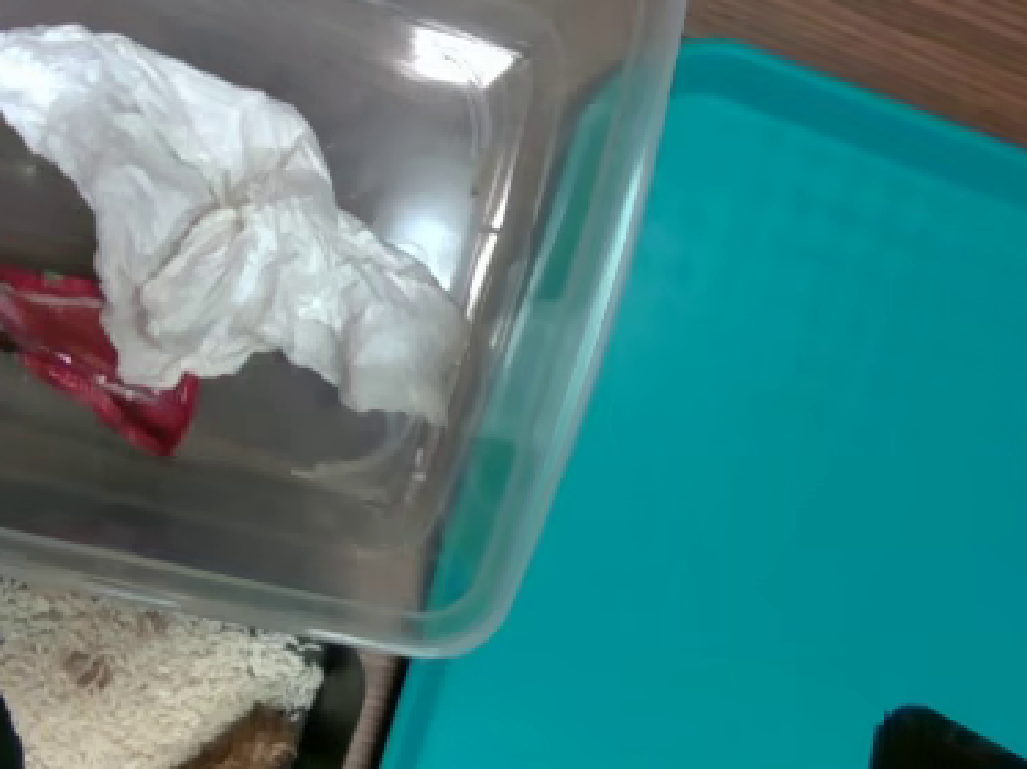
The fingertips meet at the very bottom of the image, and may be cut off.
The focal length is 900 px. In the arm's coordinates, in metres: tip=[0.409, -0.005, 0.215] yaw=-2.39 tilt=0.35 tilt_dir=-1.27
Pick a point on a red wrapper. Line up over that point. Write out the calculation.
Red wrapper: at (34, 311)
Where the gripper would land: (344, 433)
Gap right in the image ≈ -0.090 m
Gap up in the image ≈ 0.042 m
Image right, in the arm's axes = (cos(yaw), sin(yaw)) = (cos(-2.39), sin(-2.39)) = (-0.731, -0.683)
Image up, in the arm's axes = (-sin(yaw), cos(yaw)) = (0.683, -0.731)
Move = gap right × image right + gap up × image up = -0.090 × (-0.731, -0.683) + 0.042 × (0.683, -0.731) = (0.094, 0.031) m
New position = tip + move = (0.409, -0.005) + (0.094, 0.031) = (0.503, 0.026) m
Distance to move = √(0.094² + 0.031²) = 0.099 m
Lined up before moving (within 0.02 m)? 0.099 ≥ 0.02, so no
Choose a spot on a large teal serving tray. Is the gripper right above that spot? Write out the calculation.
Large teal serving tray: at (954, 355)
Where the gripper would land: (344, 433)
Gap right in the image ≈ 0.232 m
Gap up in the image ≈ 0.027 m
Image right, in the arm's axes = (cos(yaw), sin(yaw)) = (cos(-2.39), sin(-2.39)) = (-0.731, -0.683)
Image up, in the arm's axes = (-sin(yaw), cos(yaw)) = (0.683, -0.731)
Move = gap right × image right + gap up × image up = 0.232 × (-0.731, -0.683) + 0.027 × (0.683, -0.731) = (-0.151, -0.178) m
New position = tip + move = (0.409, -0.005) + (-0.151, -0.178) = (0.258, -0.183) m
Distance to move = √((-0.151)² + (-0.178)²) = 0.233 m
Lined up (within 0.02 m)? 0.233 ≥ 0.02, so no
